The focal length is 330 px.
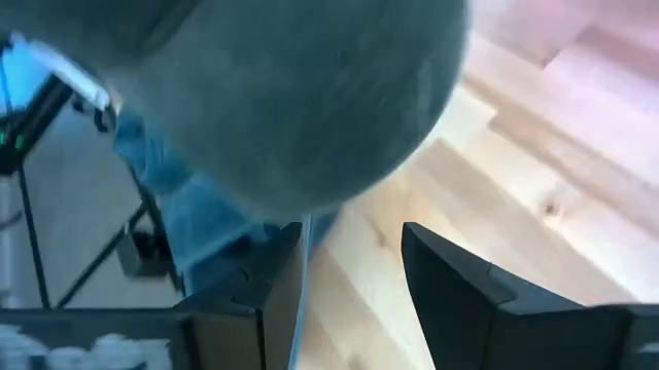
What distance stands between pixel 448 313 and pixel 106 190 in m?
2.388

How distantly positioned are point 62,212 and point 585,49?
279.6 centimetres

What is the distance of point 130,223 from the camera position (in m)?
1.824

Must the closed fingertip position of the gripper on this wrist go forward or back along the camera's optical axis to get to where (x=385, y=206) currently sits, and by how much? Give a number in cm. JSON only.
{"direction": "forward", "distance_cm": 17.2}

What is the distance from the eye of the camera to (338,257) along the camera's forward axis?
0.949 feet

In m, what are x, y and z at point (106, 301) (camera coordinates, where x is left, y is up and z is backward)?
(1.177, -0.615, -1.761)

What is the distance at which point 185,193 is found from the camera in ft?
1.029

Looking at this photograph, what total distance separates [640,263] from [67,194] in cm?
282.6

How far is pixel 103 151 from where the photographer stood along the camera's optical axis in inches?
85.00

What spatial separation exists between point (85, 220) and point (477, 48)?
95.62 inches

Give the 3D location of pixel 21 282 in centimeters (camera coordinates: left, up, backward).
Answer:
(206.8, -64.9, -223.6)

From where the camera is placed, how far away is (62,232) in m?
2.149

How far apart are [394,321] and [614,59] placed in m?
0.243

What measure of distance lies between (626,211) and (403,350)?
0.174 m

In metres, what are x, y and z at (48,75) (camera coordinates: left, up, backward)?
(0.500, 0.197, -0.593)

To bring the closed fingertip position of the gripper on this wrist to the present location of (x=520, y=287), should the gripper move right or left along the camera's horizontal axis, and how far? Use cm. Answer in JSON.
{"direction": "right", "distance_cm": 2.7}

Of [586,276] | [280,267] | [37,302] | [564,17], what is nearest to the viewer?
[280,267]

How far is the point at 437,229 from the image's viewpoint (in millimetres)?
258

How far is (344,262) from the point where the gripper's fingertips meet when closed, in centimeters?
18.2

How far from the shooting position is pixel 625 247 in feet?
0.669

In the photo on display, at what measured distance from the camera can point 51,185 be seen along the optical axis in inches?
93.60

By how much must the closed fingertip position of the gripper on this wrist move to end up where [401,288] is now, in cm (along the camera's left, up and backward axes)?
(-4.5, -6.1, -15.0)

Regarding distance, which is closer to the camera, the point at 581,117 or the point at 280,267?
the point at 280,267

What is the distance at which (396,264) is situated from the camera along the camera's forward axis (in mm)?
265

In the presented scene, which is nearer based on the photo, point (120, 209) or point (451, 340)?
point (451, 340)

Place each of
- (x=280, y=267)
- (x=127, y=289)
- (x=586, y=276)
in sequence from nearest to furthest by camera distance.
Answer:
(x=280, y=267), (x=586, y=276), (x=127, y=289)

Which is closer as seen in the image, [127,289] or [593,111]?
[593,111]
